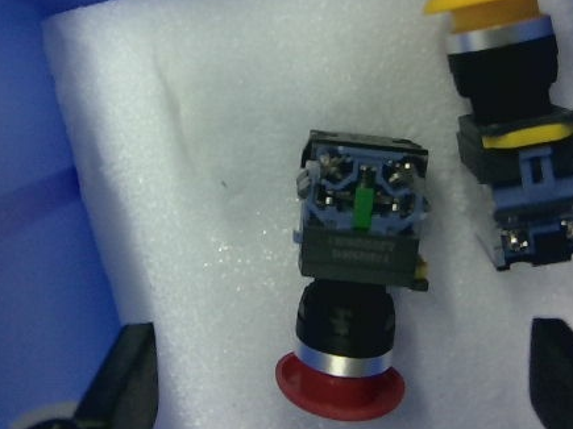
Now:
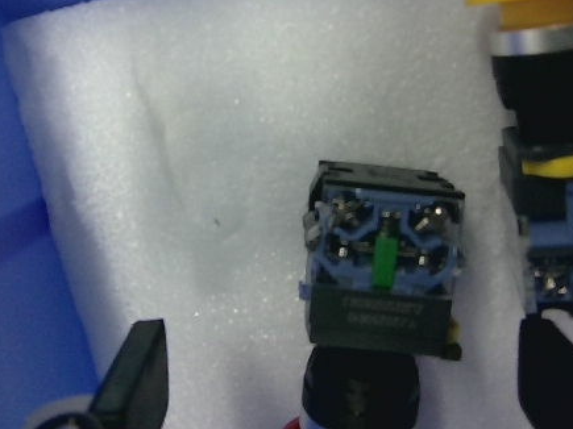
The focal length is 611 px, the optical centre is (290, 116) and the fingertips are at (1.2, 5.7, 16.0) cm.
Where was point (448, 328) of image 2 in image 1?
[416, 264]
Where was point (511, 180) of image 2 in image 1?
[474, 154]
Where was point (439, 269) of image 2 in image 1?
[408, 213]
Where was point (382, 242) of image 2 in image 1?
[361, 192]
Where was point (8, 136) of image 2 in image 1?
[44, 112]
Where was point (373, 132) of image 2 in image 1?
[356, 106]
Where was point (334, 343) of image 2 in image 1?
[321, 276]
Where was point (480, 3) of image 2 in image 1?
[436, 11]
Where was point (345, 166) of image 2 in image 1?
[332, 133]
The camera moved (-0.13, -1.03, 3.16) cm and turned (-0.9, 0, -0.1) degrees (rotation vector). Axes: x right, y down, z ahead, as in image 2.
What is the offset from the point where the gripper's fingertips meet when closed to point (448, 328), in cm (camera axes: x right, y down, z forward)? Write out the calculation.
Same point in image 1: (416, 264)
Lens distortion: small
With the camera's turn undone = (416, 264) rotated by (0.9, 0, 0.1) degrees = (415, 254)
Disparity in y = 254 - 328 = -74 px
Pixels from centre = 254 - 116 = 138 px
Depth = (focal length * move down - pixels from centre * move ahead) / disparity = (611 * (-1.03) - 138 * 3.16) / (-74) = (-629.33 - 436.08) / (-74) = -1065.41 / (-74) = 14.4 cm
Right of the camera = (x - centre x) * depth / focal length = (448 - 290) * 14.4 / 611 = 3.7 cm
Down from the camera = (y - centre y) * depth / focal length = (328 - 116) * 14.4 / 611 = 5.0 cm
From the fingertips = (right, down, depth) - fingertips = (3.7, 5.0, 14.4) - (1.2, 5.7, 16.0) = (2.5, -0.7, -1.6) cm
If I closed now, would that point be between the fingertips? maybe
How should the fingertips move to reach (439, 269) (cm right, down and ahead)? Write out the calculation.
Same point in image 1: (408, 213)
Lens distortion: small
With the camera's turn undone = (408, 213) rotated by (0.9, 0, 0.1) degrees = (408, 203)
Disparity in y = 203 - 269 = -66 px
Pixels from centre = 203 - 116 = 87 px
Depth = (focal length * move down - pixels from centre * move ahead) / disparity = (611 * (-1.03) - 87 * 3.16) / (-66) = (-629.33 - 274.92) / (-66) = -904.25 / (-66) = 13.7 cm
Right of the camera = (x - centre x) * depth / focal length = (439 - 290) * 13.7 / 611 = 3.3 cm
Down from the camera = (y - centre y) * depth / focal length = (269 - 116) * 13.7 / 611 = 3.4 cm
From the fingertips = (right, down, depth) - fingertips = (3.3, 3.4, 13.7) - (1.2, 5.7, 16.0) = (2.1, -2.3, -2.3) cm
If I closed now, would that point be between the fingertips? no
